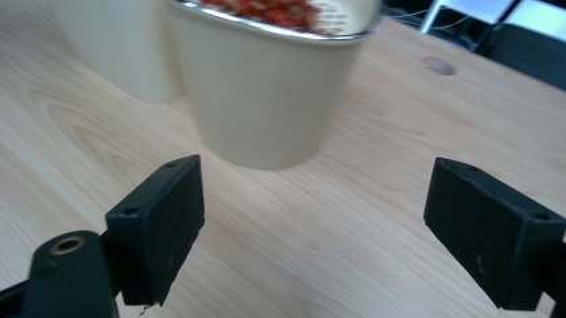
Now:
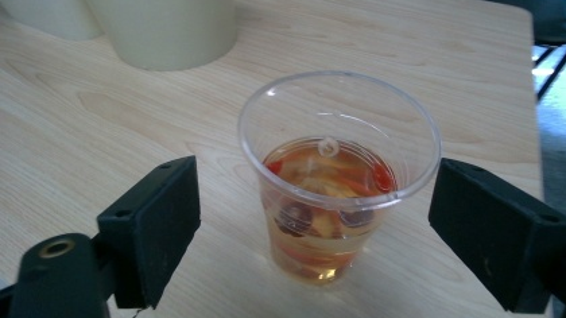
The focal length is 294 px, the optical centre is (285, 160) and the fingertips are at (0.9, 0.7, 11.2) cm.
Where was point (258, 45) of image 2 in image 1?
[351, 137]
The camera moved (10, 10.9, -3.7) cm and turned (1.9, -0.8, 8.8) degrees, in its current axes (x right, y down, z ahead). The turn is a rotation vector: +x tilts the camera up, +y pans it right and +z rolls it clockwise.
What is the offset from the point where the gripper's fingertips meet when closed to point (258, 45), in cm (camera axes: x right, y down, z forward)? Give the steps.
Same point in image 1: (351, 137)
Lens distortion: small
With the camera's turn undone = (351, 137) rotated by (-1.9, 0.8, -8.8) degrees = (352, 137)
Disparity in x = 352 - 258 = 94 px
Pixels from centre = 352 - 285 = 67 px
Depth = (focal length * move right - pixels from centre * move ahead) / disparity = (294 * 10 - 67 * (-3.7)) / 94 = (2940 - (-247.9)) / 94 = 3187.9 / 94 = 33.9 cm
Right of the camera = (x - centre x) * depth / focal length = (258 - 285) * 33.9 / 294 = -3.1 cm
Down from the camera = (y - centre y) * depth / focal length = (45 - 160) * 33.9 / 294 = -13.3 cm
From the fingertips = (right, down, depth) - fingertips = (-3.1, -13.3, 33.9) - (0.9, 0.7, 11.2) = (-4.0, -14.0, 22.7) cm
Between the fingers? no
